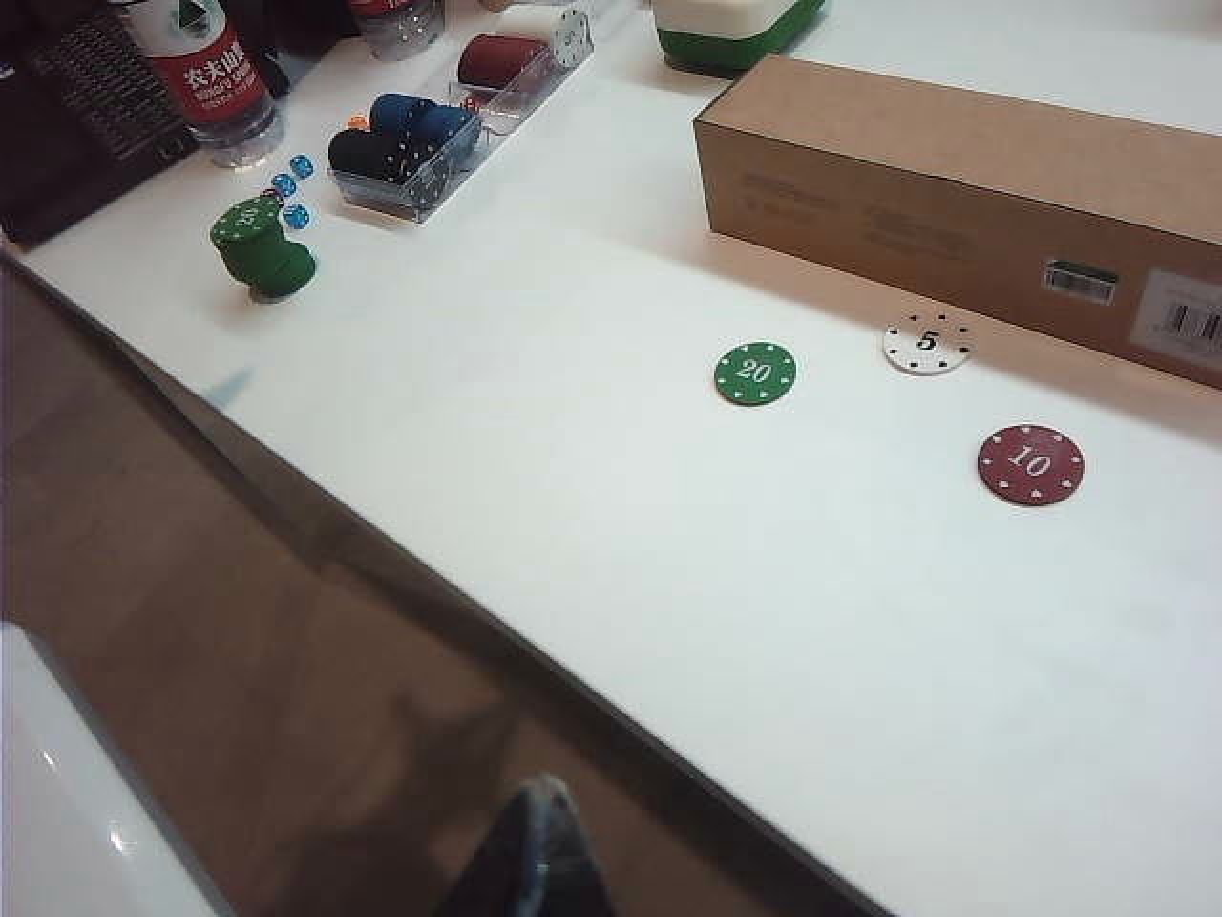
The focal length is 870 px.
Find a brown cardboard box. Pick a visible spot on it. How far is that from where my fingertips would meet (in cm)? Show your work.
Where the fingertips would meet: pixel (540, 794), depth ≈ 9.6 cm
Brown cardboard box: pixel (955, 182), depth ≈ 36.4 cm
Ahead = object depth − fingertip depth = 36.4 − 9.6 = 26.8 cm
Right of the fingertips ≈ 14.8 cm
Down from the fingertips ≈ -15.1 cm
Distance = √(ahead² + right² + down²) = √(26.8² + 14.8² + (-15.1)²) = 34.1 cm
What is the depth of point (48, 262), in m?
0.640
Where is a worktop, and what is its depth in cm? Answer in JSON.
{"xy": [631, 518], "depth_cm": 38.0}
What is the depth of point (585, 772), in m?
1.023
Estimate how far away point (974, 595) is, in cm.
32.4
